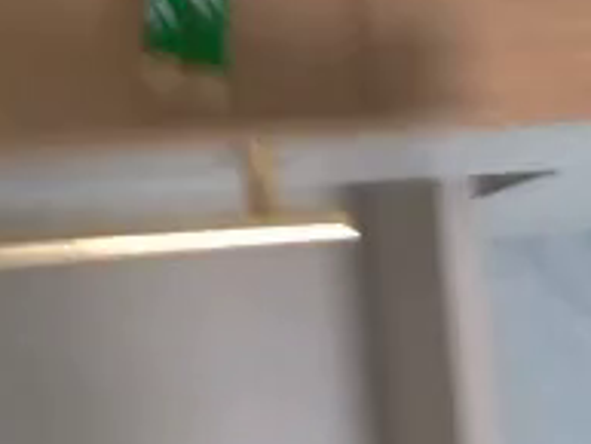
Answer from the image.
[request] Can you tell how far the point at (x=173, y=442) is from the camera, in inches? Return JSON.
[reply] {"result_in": 22.9}
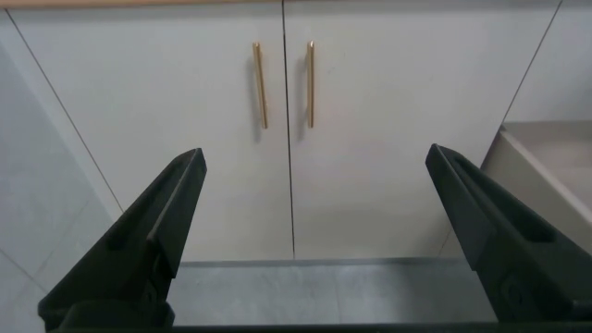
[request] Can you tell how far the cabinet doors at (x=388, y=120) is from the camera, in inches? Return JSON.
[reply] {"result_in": 21.3}
